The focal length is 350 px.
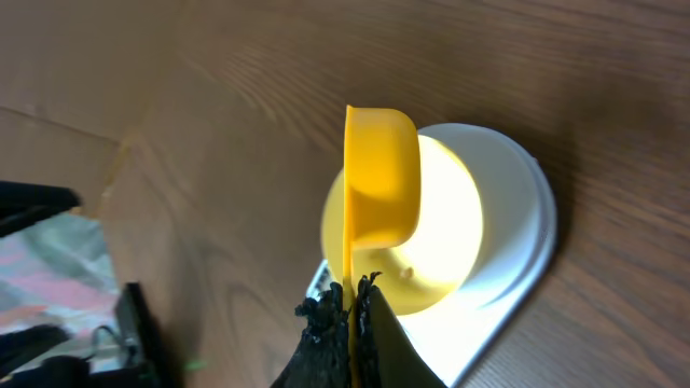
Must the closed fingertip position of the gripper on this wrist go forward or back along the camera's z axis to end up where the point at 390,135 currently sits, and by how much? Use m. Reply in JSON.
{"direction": "forward", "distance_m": 0.037}

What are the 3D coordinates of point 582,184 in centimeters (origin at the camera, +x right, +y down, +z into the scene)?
(16.4, -0.5, 23.5)

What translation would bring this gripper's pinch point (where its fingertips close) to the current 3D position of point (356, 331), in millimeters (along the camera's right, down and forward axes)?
(3, -4, -19)

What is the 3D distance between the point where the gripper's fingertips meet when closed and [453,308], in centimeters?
16.9

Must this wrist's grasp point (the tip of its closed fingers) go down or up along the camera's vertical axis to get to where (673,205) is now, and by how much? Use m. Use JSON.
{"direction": "up", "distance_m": 0.027}

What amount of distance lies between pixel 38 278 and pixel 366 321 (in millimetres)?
1133

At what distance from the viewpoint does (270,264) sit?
416 mm

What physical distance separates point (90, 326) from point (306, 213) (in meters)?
0.998

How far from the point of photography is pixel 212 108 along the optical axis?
0.602 meters

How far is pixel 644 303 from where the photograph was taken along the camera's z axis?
0.665ft

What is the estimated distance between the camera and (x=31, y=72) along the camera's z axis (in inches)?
26.96

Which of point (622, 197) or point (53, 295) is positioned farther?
point (53, 295)

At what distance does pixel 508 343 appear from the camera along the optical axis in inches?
9.50

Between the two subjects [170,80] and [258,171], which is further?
[170,80]

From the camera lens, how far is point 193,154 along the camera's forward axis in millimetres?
604

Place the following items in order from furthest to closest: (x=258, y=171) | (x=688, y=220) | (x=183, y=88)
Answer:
(x=183, y=88) → (x=258, y=171) → (x=688, y=220)

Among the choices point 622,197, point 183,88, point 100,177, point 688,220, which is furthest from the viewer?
point 100,177

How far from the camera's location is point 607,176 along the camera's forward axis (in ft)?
0.748

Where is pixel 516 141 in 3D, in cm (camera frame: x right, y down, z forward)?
(13.6, -3.9, 27.0)

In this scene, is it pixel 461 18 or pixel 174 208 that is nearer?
pixel 461 18

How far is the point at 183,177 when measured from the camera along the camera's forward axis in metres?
0.608

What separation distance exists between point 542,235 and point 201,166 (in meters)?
0.513

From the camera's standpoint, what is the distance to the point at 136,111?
2.691ft

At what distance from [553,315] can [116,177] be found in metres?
0.907

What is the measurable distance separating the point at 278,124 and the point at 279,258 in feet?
0.589

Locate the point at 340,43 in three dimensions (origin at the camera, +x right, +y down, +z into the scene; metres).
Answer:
(-0.002, -0.183, 0.430)

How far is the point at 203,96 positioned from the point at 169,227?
0.798ft
